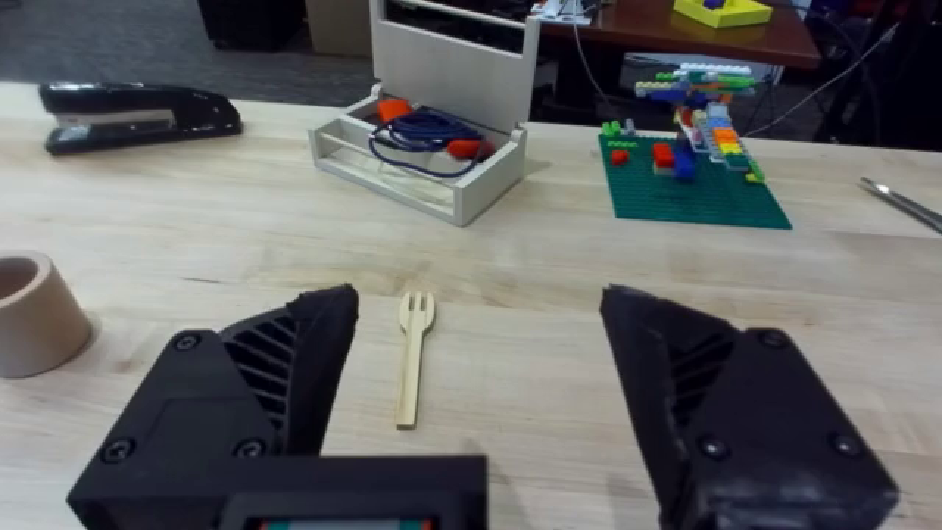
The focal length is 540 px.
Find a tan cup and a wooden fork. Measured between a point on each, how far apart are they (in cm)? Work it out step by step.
Tan cup: pixel (31, 312), depth ≈ 32.0 cm
Wooden fork: pixel (412, 358), depth ≈ 35.4 cm
Offset in the image plane ≈ 22.5 cm
Depth offset = 35.4 − 32.0 = 3.4 cm
Straight-line distance = √(offset in the image plane² + depth offset²) = √(22.5² + 3.4²) = 22.8 cm
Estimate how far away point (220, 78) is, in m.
2.870
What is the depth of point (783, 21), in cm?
133.4
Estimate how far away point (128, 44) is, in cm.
319.8
